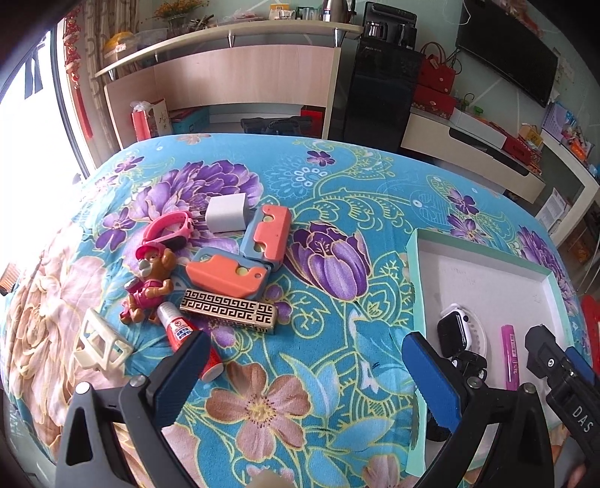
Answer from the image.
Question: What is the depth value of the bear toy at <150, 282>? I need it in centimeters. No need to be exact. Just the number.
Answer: 17

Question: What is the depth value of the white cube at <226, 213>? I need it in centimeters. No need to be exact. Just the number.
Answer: 23

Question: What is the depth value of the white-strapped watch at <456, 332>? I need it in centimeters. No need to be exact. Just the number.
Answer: 16

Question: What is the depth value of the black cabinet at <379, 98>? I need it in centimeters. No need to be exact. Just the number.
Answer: 91

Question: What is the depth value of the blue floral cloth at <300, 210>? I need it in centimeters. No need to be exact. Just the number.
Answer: 26

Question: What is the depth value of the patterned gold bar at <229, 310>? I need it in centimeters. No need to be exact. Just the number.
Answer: 17

